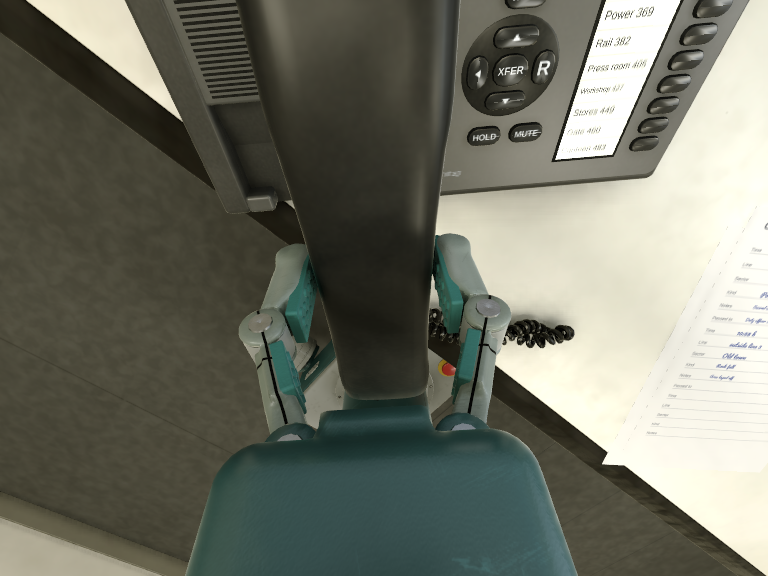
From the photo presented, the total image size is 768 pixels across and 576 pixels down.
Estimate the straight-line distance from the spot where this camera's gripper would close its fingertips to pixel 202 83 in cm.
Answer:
15.5

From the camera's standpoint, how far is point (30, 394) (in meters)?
1.265

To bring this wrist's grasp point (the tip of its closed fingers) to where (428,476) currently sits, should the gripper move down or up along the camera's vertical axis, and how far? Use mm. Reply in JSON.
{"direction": "down", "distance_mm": 36}

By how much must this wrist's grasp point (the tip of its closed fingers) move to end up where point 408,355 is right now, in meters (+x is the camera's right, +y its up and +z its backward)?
(0.014, -0.035, -0.021)

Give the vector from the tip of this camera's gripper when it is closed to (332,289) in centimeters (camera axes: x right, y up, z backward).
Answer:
(-1.4, -0.7, 0.9)

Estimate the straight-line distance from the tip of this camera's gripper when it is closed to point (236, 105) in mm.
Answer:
151

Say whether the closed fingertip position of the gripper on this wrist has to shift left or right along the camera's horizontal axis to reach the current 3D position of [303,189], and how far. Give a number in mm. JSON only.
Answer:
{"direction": "left", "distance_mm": 18}

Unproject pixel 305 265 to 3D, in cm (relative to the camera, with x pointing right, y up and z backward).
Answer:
(-2.6, 0.8, -11.2)

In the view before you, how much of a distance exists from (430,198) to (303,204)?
0.035m

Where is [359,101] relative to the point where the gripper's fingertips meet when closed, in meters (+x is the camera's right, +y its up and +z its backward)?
(-0.002, 0.035, 0.046)

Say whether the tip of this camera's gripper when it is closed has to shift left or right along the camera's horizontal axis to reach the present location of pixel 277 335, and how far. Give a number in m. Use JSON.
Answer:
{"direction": "left", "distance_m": 0.026}

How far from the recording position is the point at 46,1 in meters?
0.216

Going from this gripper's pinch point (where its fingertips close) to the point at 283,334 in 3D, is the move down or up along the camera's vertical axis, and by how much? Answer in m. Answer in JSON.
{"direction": "down", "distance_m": 0.019}

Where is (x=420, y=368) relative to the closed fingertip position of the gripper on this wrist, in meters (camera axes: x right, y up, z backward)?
(0.020, -0.043, -0.033)

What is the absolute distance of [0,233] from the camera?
39.88 inches

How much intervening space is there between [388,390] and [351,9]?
0.149 m

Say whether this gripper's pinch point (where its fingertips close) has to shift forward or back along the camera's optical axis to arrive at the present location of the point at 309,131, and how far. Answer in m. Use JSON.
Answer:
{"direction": "back", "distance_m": 0.042}

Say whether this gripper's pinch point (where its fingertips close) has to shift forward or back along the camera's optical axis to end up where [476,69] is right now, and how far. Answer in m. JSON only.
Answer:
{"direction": "forward", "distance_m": 0.061}

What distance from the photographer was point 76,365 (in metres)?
1.216

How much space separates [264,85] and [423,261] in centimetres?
6.2
